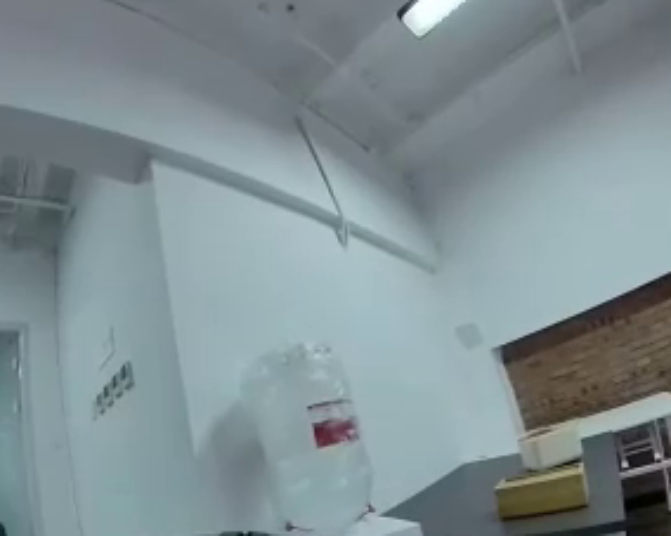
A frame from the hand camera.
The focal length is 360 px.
### Along the viewing direction, how far away is the yellow-brown box at [542, 492]? Round it. Tell me briefly.
The depth is 2 ft.

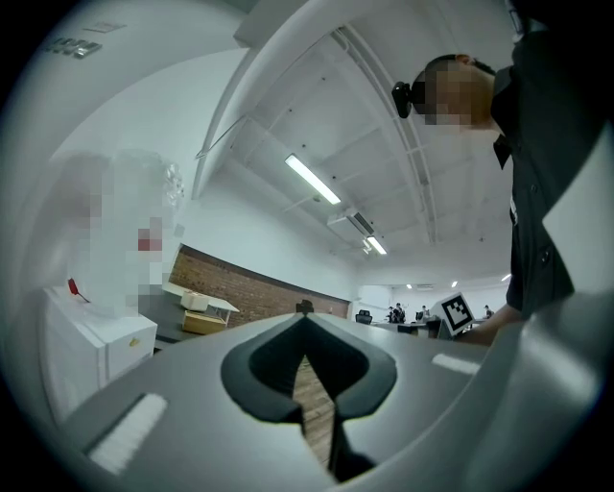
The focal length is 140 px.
### Along the viewing direction, how far away is the point at [300, 217]? Round it. Tell me briefly.
The depth is 12 ft.

